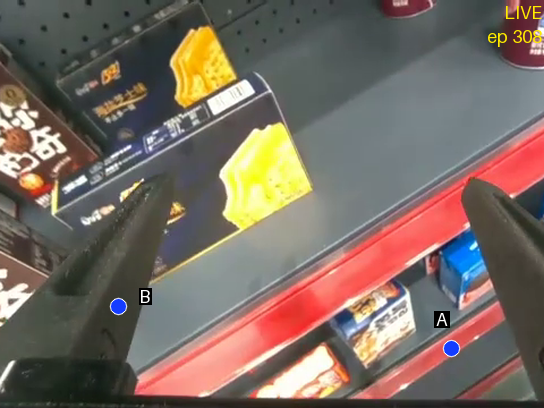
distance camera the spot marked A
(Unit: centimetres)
60 centimeters.
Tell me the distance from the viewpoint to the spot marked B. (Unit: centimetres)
9 centimeters.
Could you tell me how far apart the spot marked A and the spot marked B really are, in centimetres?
66 centimeters.
